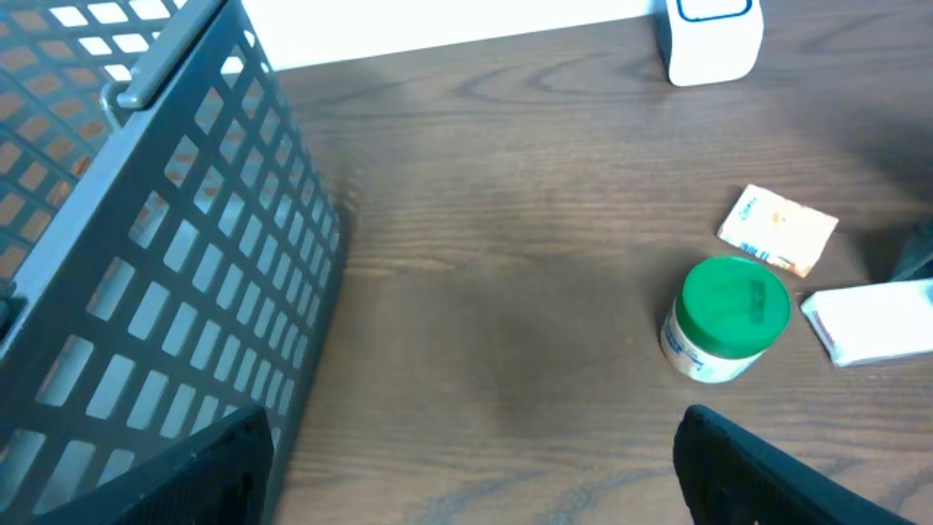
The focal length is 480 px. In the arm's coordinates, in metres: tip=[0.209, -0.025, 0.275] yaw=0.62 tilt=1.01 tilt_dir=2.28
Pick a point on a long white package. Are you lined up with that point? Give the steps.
Long white package: at (869, 320)
Spot straight below the gripper: (526, 518)
Gap right in the image ≈ 0.259 m
Gap up in the image ≈ 0.126 m
Image right, in the arm's axes = (cos(yaw), sin(yaw)) = (cos(0.62), sin(0.62)) = (0.814, 0.581)
Image up, in the arm's axes = (-sin(yaw), cos(yaw)) = (-0.581, 0.814)
Move = gap right · image right + gap up · image up = 0.259 · (0.814, 0.581) + 0.126 · (-0.581, 0.814) = (0.138, 0.253) m
New position = tip + move = (0.209, -0.025) + (0.138, 0.253) = (0.347, 0.228) m
Distance to move = √(0.138² + 0.253²) = 0.288 m
Lined up (within 0.02 m)? 0.288 ≥ 0.02, so no
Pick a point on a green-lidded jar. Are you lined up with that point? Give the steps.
Green-lidded jar: at (726, 320)
Spot straight below the gripper: (526, 518)
Gap right in the image ≈ 0.137 m
Gap up in the image ≈ 0.108 m
Image right, in the arm's axes = (cos(yaw), sin(yaw)) = (cos(0.62), sin(0.62)) = (0.814, 0.581)
Image up, in the arm's axes = (-sin(yaw), cos(yaw)) = (-0.581, 0.814)
Move = gap right · image right + gap up · image up = 0.137 · (0.814, 0.581) + 0.108 · (-0.581, 0.814) = (0.049, 0.168) m
New position = tip + move = (0.209, -0.025) + (0.049, 0.168) = (0.258, 0.143) m
Distance to move = √(0.049² + 0.168²) = 0.175 m
Lined up (within 0.02 m)? 0.175 ≥ 0.02, so no
